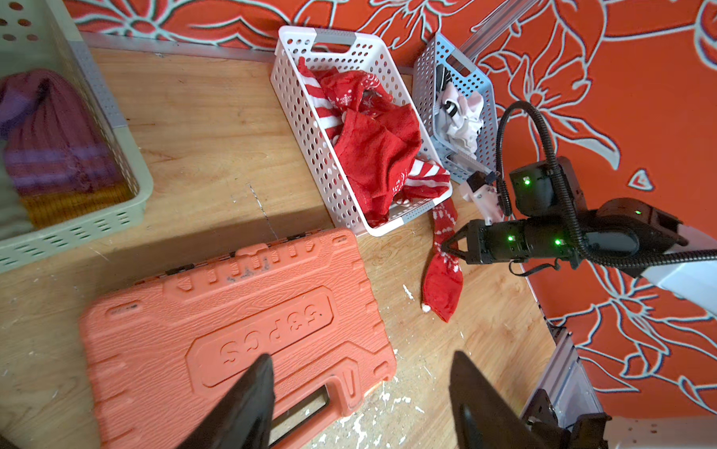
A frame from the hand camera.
the orange case at column 229, row 334 camera depth: 25.4 centimeters
depth excess of point column 626, row 138 over point column 132, row 333: 31.3 centimeters
farthest of point column 664, row 434 and point column 109, row 310: Point column 664, row 434
the orange case at column 229, row 334 to point column 132, row 333 straight line: 7.2 centimeters
